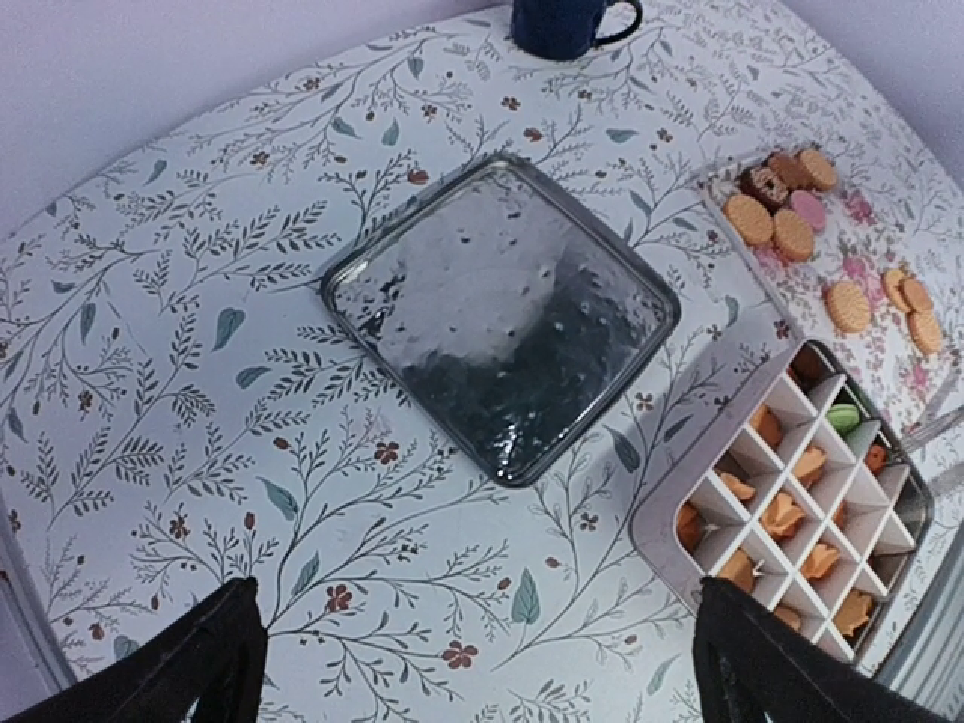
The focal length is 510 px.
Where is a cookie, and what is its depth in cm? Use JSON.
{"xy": [744, 211], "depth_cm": 37.6}
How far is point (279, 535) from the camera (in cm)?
26.9
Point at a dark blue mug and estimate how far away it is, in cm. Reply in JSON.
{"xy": [550, 29], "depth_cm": 39.6}
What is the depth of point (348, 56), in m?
0.407
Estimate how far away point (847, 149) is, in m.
0.462
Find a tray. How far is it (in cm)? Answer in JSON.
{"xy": [509, 312], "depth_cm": 33.1}
